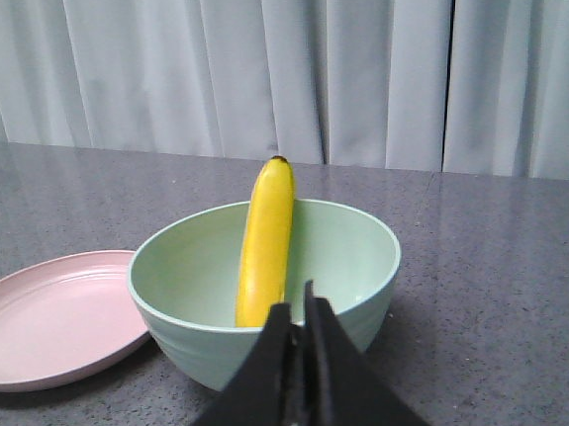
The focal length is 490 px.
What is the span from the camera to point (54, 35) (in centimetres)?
96.4

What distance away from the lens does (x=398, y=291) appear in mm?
477

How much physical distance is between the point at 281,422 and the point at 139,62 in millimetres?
945

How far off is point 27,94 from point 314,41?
66.9cm

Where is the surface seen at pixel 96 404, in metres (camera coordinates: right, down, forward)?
(-0.138, 0.141, 0.366)

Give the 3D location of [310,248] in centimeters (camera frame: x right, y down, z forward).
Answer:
(2.4, 3.3, 45.2)

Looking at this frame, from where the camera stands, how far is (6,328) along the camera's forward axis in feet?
1.484

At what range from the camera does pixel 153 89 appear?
93.2 centimetres

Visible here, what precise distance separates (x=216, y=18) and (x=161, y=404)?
649 mm

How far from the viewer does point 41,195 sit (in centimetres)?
80.0

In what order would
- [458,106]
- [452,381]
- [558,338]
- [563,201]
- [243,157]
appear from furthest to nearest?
[243,157] > [458,106] > [563,201] > [558,338] > [452,381]

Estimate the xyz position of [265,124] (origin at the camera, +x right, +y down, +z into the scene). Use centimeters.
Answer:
(-3.4, -15.9, 86.7)

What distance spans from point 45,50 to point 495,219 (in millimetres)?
905

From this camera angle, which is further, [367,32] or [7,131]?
[7,131]

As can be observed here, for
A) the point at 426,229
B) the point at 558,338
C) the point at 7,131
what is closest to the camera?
the point at 558,338

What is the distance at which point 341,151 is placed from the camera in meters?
0.838

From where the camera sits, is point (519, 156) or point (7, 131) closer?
point (519, 156)

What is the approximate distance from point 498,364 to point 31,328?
40.2 centimetres

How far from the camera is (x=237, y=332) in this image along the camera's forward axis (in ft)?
0.906

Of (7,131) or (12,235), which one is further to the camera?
(7,131)

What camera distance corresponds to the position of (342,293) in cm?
42.9

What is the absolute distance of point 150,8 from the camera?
86.5 centimetres

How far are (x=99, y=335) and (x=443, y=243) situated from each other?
0.374m
